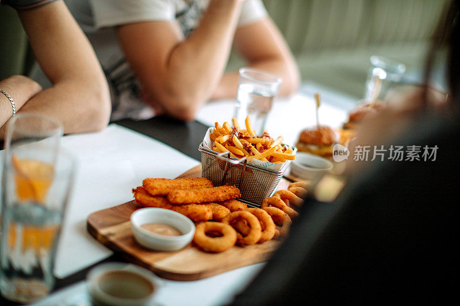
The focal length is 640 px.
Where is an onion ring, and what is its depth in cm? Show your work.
Position in the image: (214, 241)
Edge pixels: (194, 235), (236, 238)
Size in pixels = √((236 - 194)² + (238 - 235)²) = 42 px
Actual size ≈ 5.3 cm
Distance from the camera = focal length · actual size / size in pixels = 640 · 5.3 / 42 = 80.8 cm
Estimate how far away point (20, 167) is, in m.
0.682
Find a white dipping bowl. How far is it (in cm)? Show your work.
Position in the image: (157, 237)
Edge pixels: (131, 223), (193, 235)
Size in pixels = √((193 - 131)² + (235 - 223)²) = 63 px
Actual size ≈ 7.9 cm
Distance from the camera = focal length · actual size / size in pixels = 640 · 7.9 / 63 = 80.3 cm
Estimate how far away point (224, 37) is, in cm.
129.4
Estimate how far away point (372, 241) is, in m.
0.649
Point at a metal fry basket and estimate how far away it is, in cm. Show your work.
Position in the image: (240, 175)
Edge pixels: (202, 160), (274, 188)
Size in pixels = √((274 - 202)² + (188 - 160)²) = 77 px
Actual size ≈ 11.3 cm
Distance from the camera = focal length · actual size / size in pixels = 640 · 11.3 / 77 = 93.9 cm
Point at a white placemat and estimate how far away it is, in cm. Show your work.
Position in the image: (108, 185)
Edge pixels: (54, 273), (143, 135)
Size in pixels = √((143 - 54)² + (273 - 135)²) = 164 px
Actual size ≈ 24.8 cm
Distance from the camera = focal length · actual size / size in pixels = 640 · 24.8 / 164 = 96.8 cm
